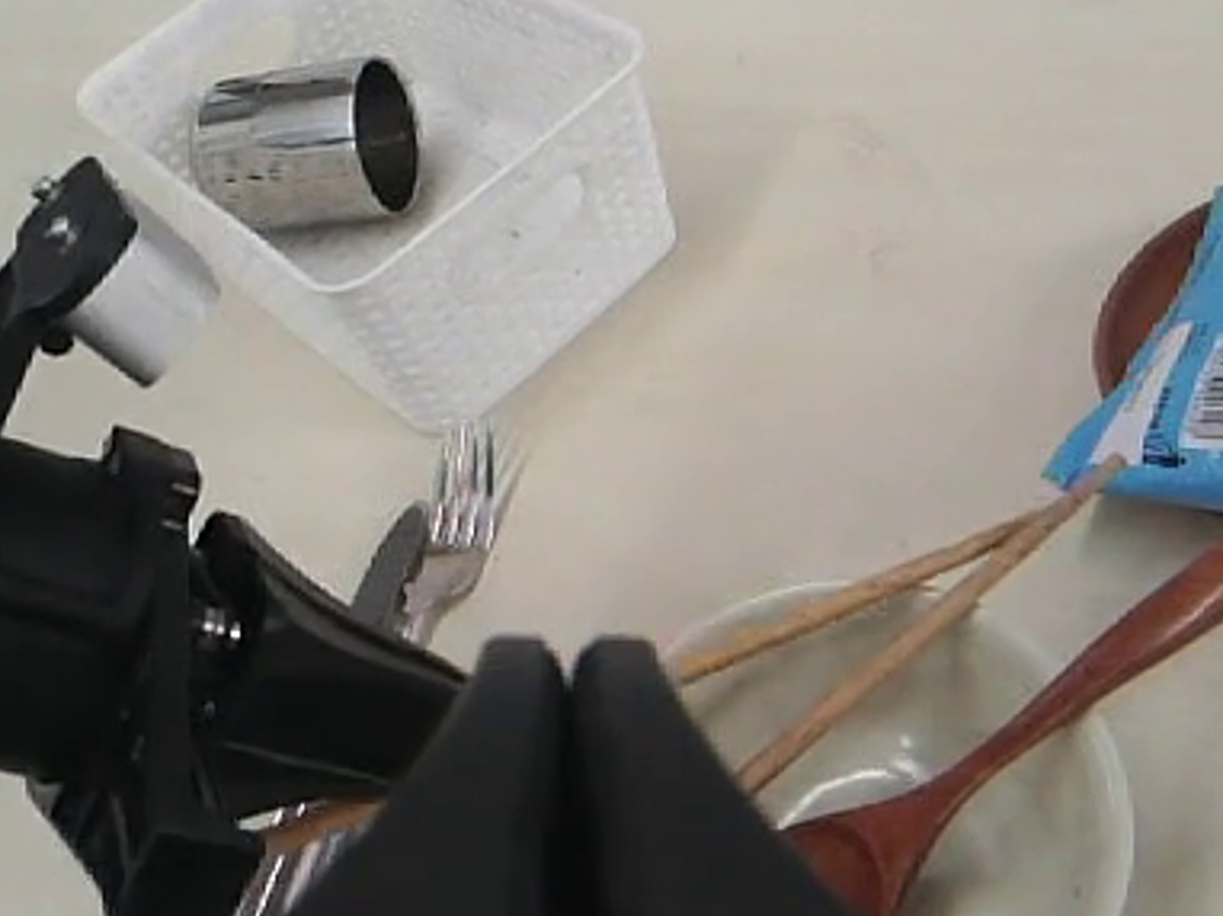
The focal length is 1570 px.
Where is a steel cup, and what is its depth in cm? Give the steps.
Pixel: (305, 152)
Opposite edges: (290, 71), (316, 229)
Span in pixels = √((316 − 290)² + (229 − 71)²) = 160 px
Physical span ≈ 6.4 cm
Depth = focal length × physical span / span in pixels = 1570 × 6.4 / 160 = 62.8 cm
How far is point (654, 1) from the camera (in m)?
0.71
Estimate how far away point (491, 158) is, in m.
0.66
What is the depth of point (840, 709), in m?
0.41
